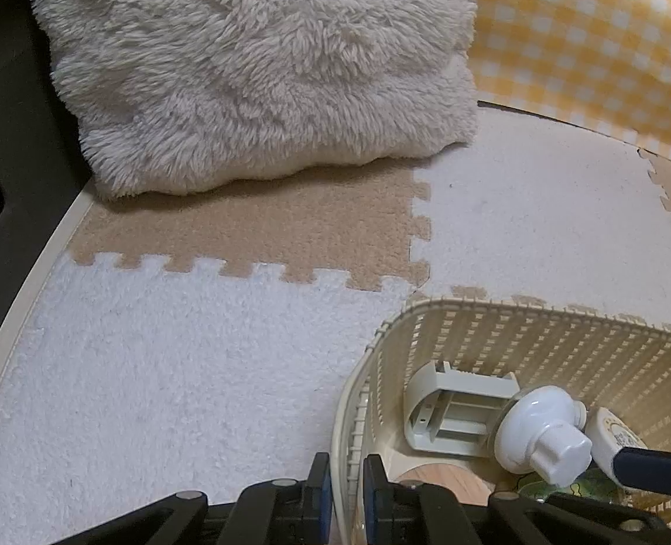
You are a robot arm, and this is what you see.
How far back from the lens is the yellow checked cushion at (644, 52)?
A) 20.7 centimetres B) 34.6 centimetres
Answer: B
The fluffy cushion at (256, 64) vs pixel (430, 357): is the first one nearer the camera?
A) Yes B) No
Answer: B
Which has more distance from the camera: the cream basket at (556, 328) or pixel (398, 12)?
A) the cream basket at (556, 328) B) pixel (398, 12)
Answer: B
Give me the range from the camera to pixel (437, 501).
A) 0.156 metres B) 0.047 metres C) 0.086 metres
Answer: C
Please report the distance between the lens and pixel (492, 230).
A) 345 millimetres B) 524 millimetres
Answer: A
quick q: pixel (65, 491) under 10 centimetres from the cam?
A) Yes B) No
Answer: B
